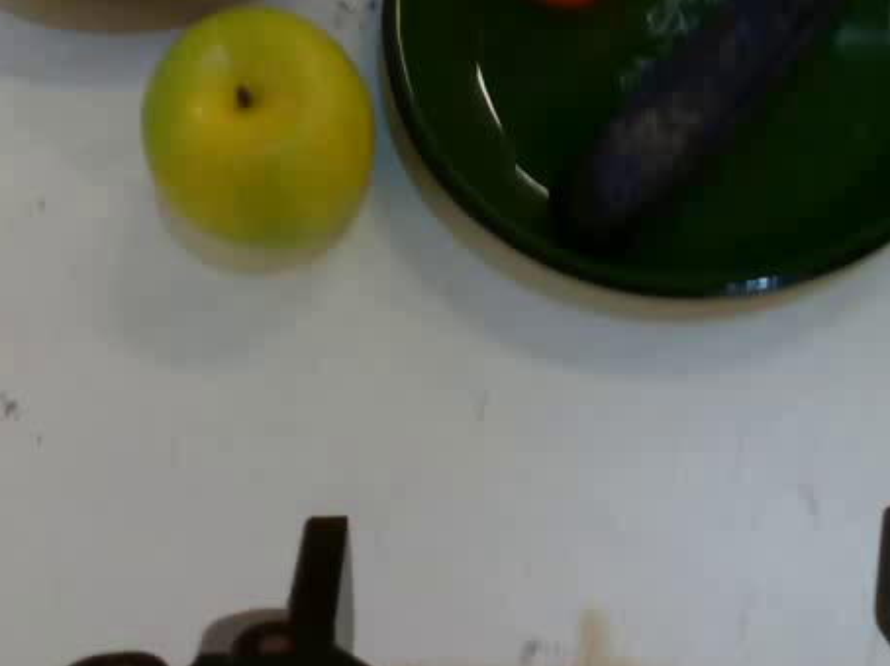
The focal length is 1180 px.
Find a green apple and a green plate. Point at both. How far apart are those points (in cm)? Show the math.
Green apple: pixel (257, 112), depth ≈ 40.4 cm
Green plate: pixel (504, 83), depth ≈ 45.5 cm
Difference across the image ≈ 9.1 cm
Depth difference = 45.5 − 40.4 = 5.1 cm
Distance = √(difference across the image² + depth difference²) = √(9.1² + 5.1²) = 10.4 cm
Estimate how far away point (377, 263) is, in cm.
45.7
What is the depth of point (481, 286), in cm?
44.8
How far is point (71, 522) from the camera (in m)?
0.453
